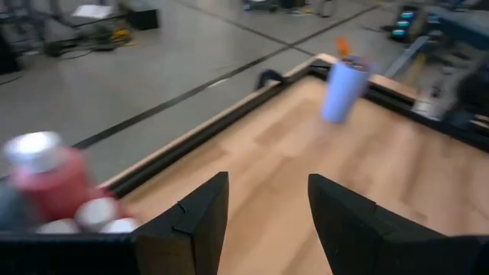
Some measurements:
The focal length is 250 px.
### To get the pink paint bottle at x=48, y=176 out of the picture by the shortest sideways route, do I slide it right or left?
left

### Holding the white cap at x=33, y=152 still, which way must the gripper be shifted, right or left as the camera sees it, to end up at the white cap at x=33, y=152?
left

